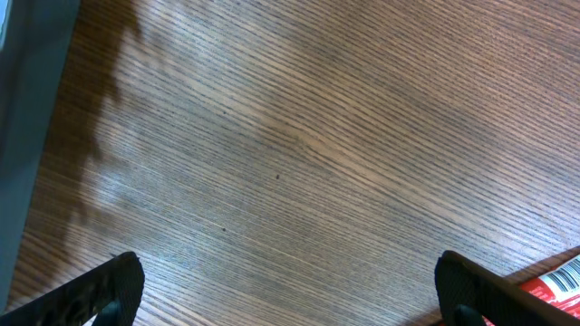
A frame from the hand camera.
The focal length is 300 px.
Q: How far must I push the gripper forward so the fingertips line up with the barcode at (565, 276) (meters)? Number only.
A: 0.044
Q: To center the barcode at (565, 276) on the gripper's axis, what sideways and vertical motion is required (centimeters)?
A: right by 14.8 and down by 5.2
